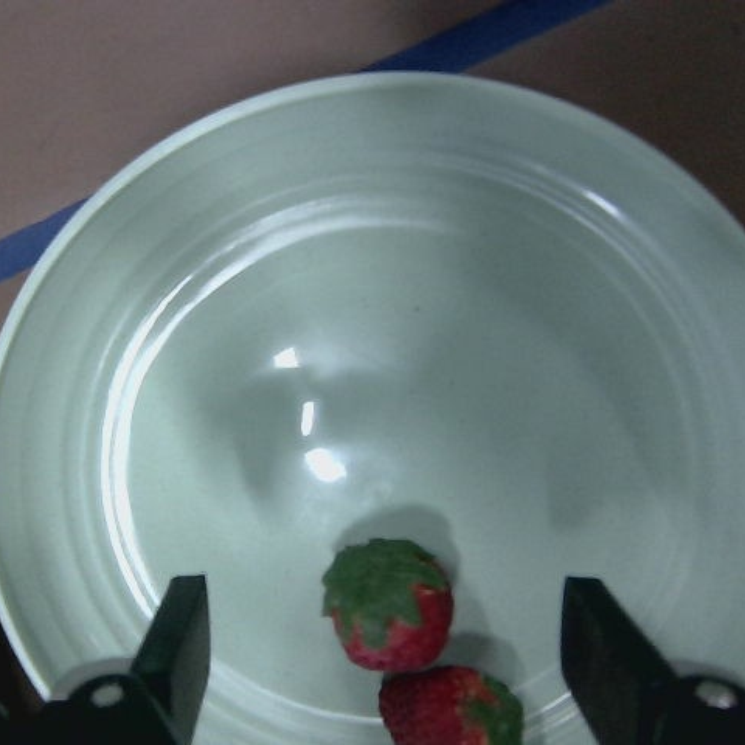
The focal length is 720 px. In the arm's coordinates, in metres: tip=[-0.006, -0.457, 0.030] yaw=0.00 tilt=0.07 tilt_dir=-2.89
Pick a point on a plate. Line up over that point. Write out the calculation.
Plate: at (429, 309)
Where the gripper would land: (367, 611)
Error right in the image ≈ 0.016 m
Error up in the image ≈ 0.070 m
Image right, in the arm's axes = (cos(yaw), sin(yaw)) = (cos(0.00), sin(0.00)) = (1.000, 0.000)
Image up, in the arm's axes = (-sin(yaw), cos(yaw)) = (0.000, 1.000)
Move = error right * image right + error up * image up = 0.016 * (1.000, 0.000) + 0.070 * (0.000, 1.000) = (0.016, 0.070) m
New position = tip + move = (-0.006, -0.457) + (0.016, 0.070) = (0.010, -0.387) m
Length of the move = sqrt(0.016^2 + 0.070^2) = 0.072 m
Lined up before moving (within 0.02 m)? 0.072 >= 0.02, so no
